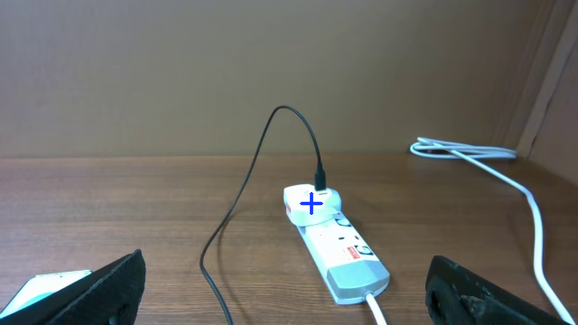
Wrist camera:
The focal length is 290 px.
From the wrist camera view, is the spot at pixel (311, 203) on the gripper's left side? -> no
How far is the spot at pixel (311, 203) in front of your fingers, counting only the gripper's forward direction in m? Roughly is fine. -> 0.24 m
